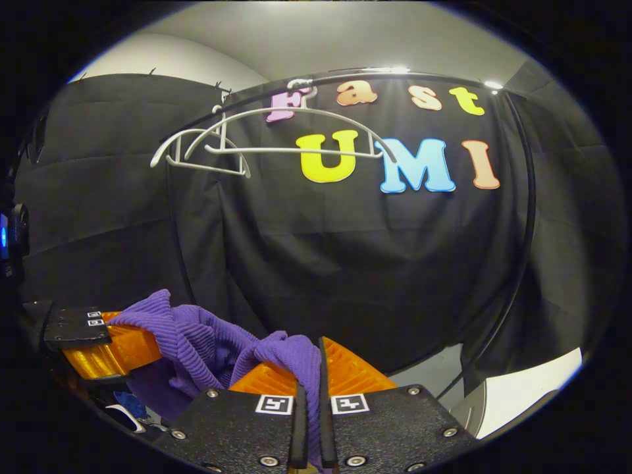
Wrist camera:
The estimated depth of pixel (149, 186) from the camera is 70.6cm.
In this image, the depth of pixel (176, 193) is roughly 84.4cm.
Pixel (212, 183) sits 103.8cm from the camera.
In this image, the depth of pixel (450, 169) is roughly 78.9cm.
